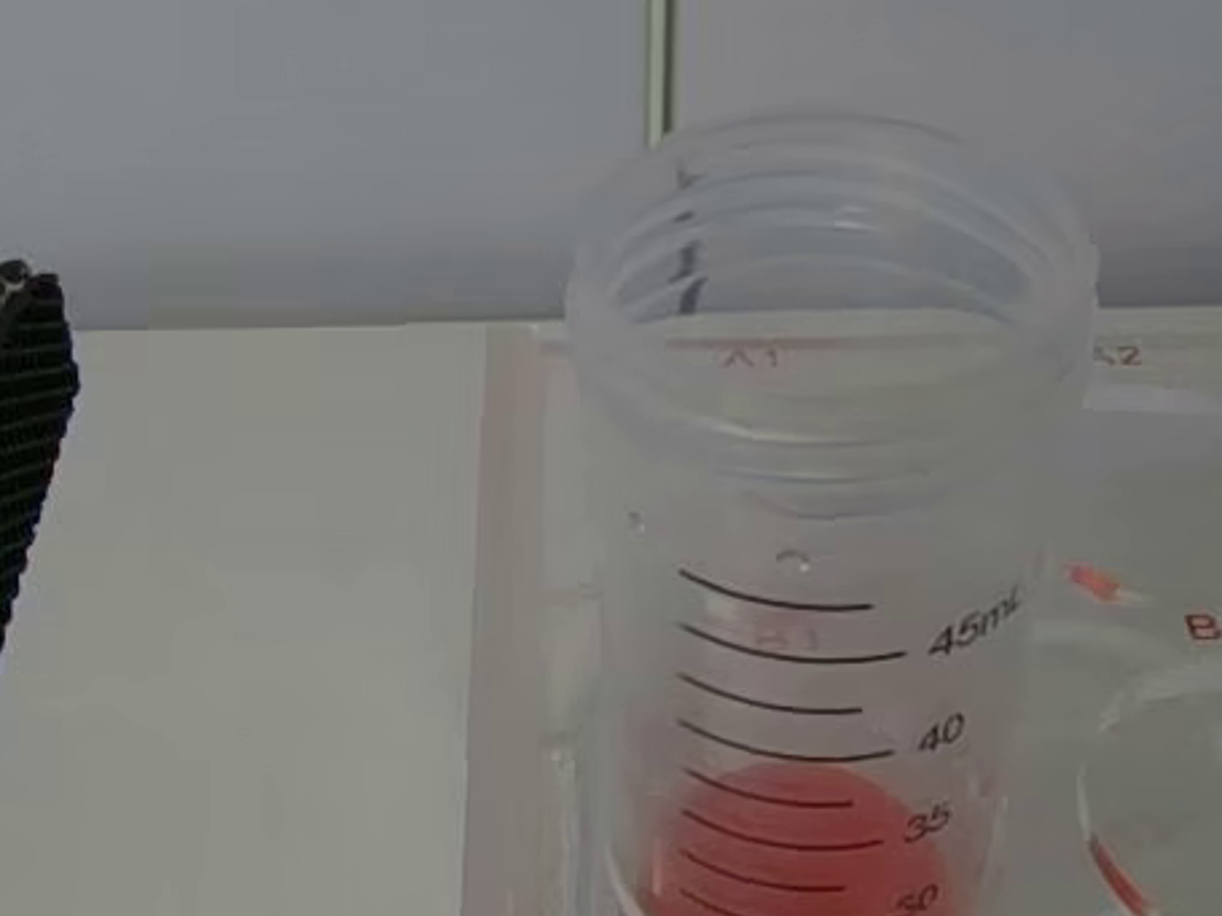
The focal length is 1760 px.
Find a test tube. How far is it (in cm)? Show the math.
Location: (785, 791)
Opposite edges: (600, 600), (1035, 600)
Size in the image = 1035 - 600 = 435 px
True size: about 2.6 cm
Distance = focal length * true size / size in the image = 1760 * 2.6 / 435 = 10.5 cm
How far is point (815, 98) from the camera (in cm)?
28.2
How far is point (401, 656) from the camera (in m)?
0.236
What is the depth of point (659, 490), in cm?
10.0
